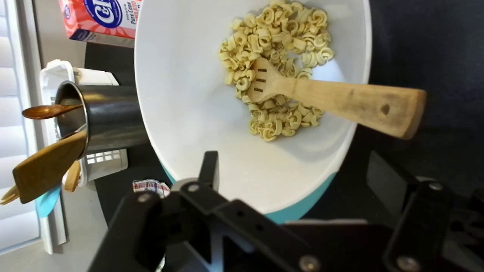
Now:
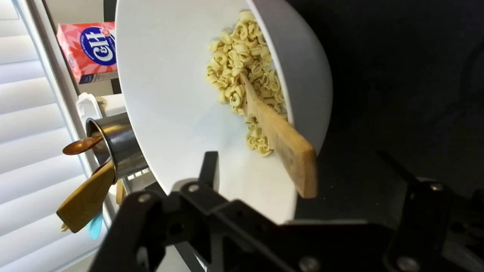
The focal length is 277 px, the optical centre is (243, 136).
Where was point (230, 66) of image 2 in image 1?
[248, 50]
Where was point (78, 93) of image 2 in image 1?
[42, 62]
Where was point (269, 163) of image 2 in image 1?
[273, 149]
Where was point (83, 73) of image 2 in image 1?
[79, 27]
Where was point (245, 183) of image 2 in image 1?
[247, 163]
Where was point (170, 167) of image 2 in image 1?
[169, 136]
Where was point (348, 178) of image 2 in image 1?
[346, 173]
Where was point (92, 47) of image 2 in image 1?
[94, 5]
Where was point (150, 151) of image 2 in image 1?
[150, 115]
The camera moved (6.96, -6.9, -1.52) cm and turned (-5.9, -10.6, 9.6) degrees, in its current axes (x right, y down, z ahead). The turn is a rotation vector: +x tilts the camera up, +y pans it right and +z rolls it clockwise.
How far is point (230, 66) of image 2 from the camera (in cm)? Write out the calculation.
In image 1: (248, 50)
Lens distortion: small
Corrected for the turn = (248, 50) rotated by (5.9, 10.6, -9.6) degrees = (283, 12)
Disparity in y = 12 - 66 = -54 px
Pixels from centre = 12 - 136 = -124 px
Depth = (focal length × move down - pixels from centre × move ahead) / disparity = (277 × (-6.9) - (-124) × (-1.52)) / (-54) = (-1911.3 - 188.48) / (-54) = -2099.78 / (-54) = 38.9 cm
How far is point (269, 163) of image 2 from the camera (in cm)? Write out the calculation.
In image 1: (273, 149)
Lens distortion: small
Corrected for the turn = (273, 149) rotated by (5.9, 10.6, -9.6) degrees = (326, 111)
Disparity in x = 326 - 269 = 57 px
Pixels from centre = 326 - 243 = 83 px
Depth = (focal length × move right - pixels from centre × move ahead) / disparity = (277 × 6.96 - 83 × (-1.52)) / 57 = (1927.92 - (-126.16)) / 57 = 2054.08 / 57 = 36.0 cm
